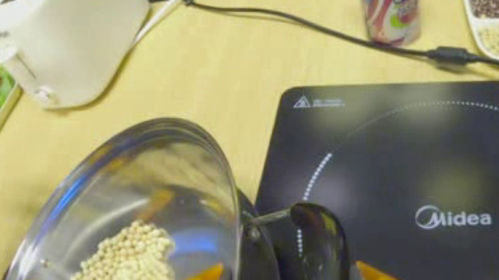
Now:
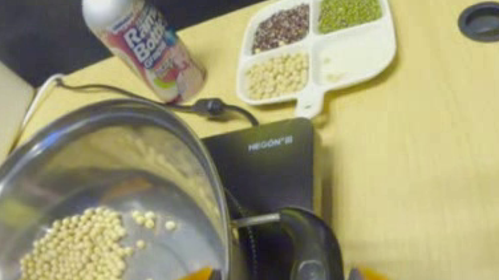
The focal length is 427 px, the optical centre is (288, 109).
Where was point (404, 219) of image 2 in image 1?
out of view
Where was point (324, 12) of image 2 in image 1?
out of view
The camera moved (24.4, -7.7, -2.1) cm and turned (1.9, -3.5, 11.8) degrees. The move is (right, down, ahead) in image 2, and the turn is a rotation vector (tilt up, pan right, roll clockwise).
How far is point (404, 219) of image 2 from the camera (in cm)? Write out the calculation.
Same point in image 1: out of view, so can't triangulate
Depth ≈ 25.7 cm
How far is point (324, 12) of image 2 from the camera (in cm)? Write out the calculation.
Same point in image 1: out of view, so can't triangulate
Depth ≈ 43.1 cm
